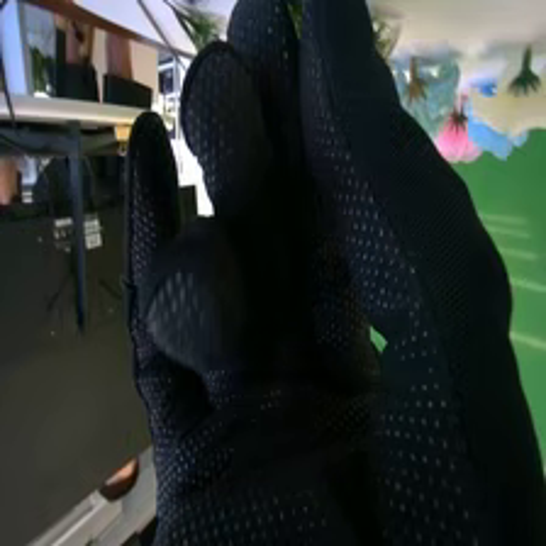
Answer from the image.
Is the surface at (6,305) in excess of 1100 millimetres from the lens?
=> nope
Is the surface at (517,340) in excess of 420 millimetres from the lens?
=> yep
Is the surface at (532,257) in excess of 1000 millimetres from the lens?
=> nope
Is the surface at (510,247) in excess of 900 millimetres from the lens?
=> nope
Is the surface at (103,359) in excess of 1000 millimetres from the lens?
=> nope
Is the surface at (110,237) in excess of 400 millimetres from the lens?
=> yep
